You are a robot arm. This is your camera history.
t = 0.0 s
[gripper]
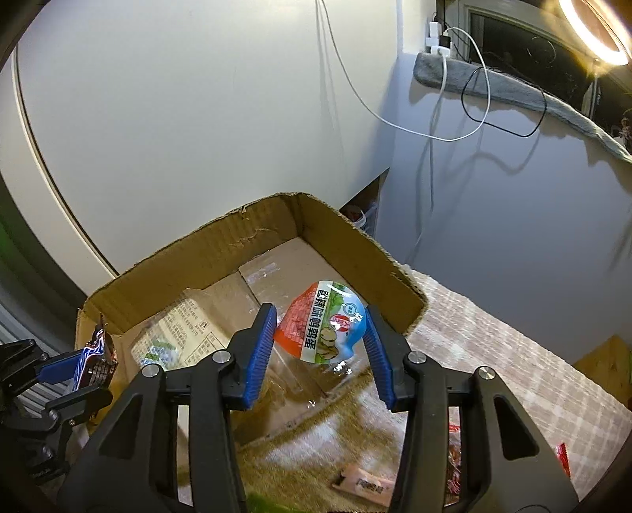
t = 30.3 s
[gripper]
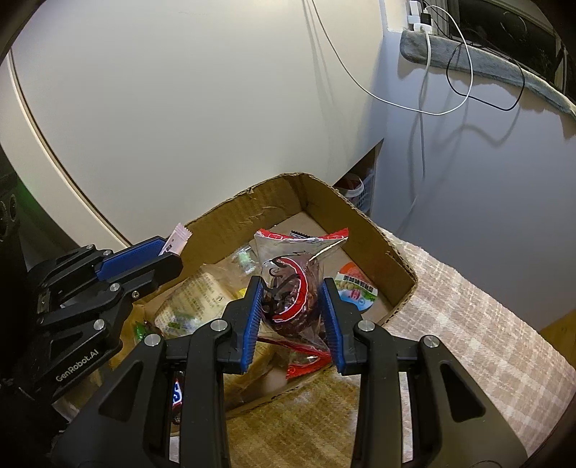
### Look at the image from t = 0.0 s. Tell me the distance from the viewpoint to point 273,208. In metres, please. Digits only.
0.235

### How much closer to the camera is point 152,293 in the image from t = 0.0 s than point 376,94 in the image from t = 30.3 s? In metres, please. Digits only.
0.239

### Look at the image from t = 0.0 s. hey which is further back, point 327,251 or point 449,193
point 449,193

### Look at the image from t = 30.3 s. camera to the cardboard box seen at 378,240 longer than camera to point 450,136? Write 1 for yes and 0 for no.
0

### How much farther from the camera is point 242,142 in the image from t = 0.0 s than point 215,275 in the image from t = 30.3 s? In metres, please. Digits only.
0.060

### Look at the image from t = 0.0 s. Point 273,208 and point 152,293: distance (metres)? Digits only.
0.149

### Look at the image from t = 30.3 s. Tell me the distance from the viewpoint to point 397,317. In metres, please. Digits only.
0.174

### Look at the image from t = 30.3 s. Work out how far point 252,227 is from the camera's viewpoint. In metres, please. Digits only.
0.247

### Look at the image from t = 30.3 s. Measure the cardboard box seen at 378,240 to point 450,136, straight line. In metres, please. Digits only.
0.476

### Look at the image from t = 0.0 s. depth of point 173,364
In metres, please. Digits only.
0.137

